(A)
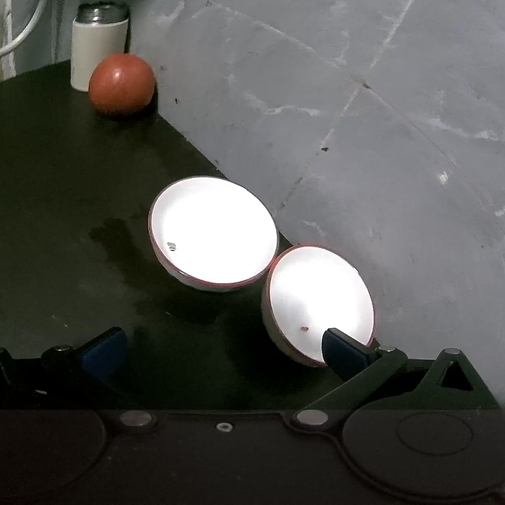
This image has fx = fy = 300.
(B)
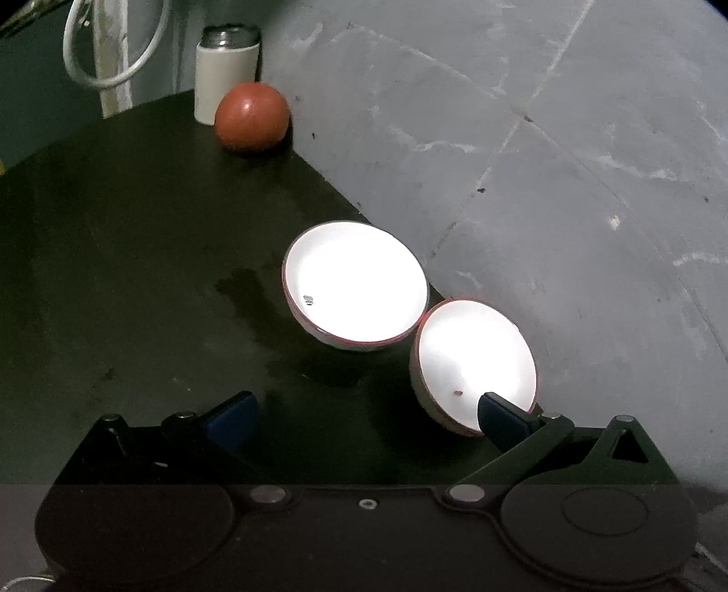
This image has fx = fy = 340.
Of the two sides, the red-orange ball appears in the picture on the left.
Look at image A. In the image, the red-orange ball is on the left.
